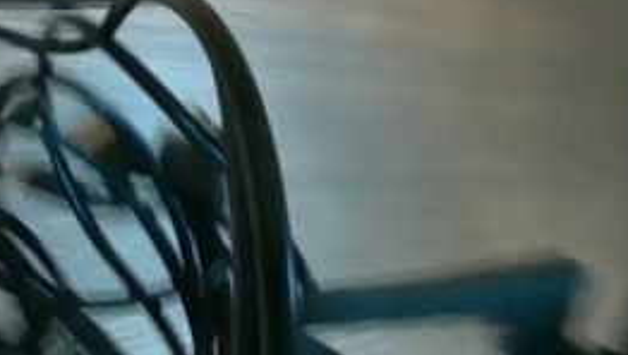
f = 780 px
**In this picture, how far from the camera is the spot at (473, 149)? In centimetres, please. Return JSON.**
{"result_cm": 53.8}

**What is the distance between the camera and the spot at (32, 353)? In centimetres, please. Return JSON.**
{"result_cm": 30.3}

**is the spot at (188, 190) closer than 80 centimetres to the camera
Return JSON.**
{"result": true}

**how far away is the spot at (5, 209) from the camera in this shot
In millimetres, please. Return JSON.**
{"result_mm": 285}

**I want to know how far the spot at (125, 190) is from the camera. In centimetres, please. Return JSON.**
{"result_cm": 31.5}

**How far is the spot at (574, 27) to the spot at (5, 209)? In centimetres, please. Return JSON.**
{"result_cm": 49.2}

